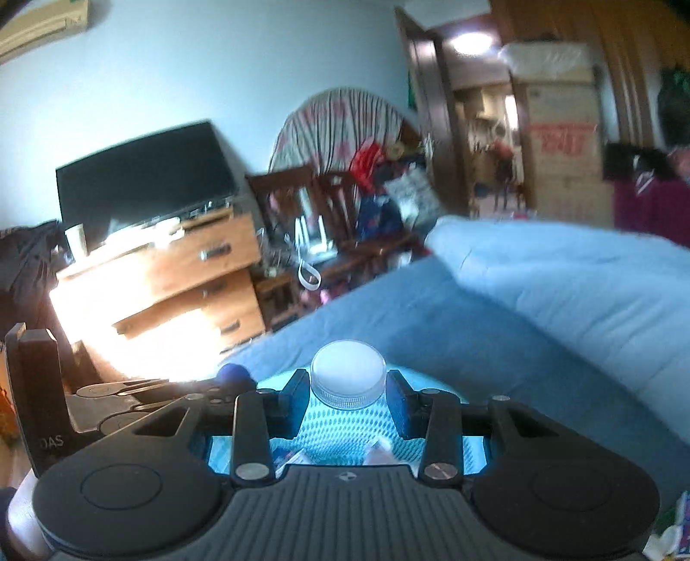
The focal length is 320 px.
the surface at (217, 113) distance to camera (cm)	147.3
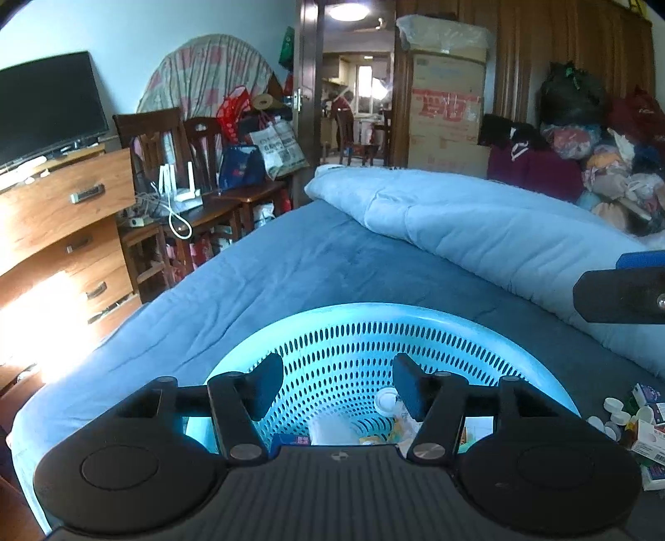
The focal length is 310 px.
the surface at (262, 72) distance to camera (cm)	190.6
